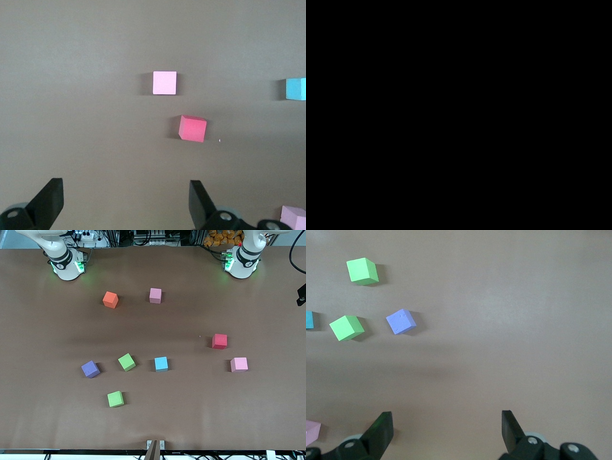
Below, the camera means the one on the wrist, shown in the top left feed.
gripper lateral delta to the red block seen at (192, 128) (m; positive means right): +0.153
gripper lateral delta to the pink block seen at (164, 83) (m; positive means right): +0.073
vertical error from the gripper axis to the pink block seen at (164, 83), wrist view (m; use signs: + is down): -0.096
